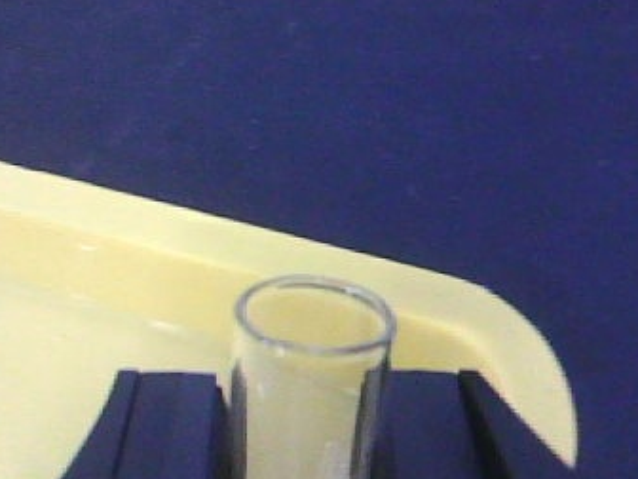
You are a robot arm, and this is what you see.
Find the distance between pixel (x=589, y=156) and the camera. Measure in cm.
27.5 cm
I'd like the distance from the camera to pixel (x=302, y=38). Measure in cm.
31.2 cm
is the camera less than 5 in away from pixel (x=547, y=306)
no
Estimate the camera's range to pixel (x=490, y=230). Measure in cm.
26.6 cm
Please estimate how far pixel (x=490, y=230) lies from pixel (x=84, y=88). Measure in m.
0.144 m
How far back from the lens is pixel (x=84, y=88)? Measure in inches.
12.3 in
